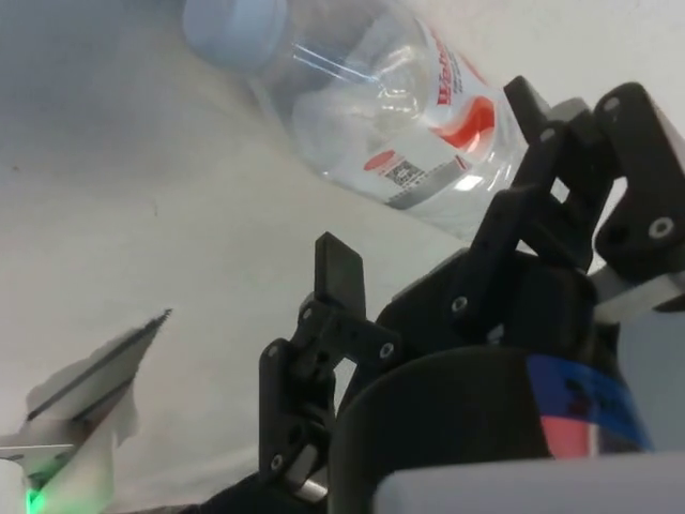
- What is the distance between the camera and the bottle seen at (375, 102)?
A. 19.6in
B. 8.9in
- B. 8.9in
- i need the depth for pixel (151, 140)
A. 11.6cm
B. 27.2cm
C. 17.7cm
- B. 27.2cm
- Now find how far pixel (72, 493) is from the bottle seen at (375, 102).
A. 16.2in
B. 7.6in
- A. 16.2in
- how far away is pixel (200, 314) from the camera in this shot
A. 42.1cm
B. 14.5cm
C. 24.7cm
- A. 42.1cm
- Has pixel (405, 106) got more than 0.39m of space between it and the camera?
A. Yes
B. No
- B. No
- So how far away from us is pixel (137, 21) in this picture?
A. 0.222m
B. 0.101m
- A. 0.222m
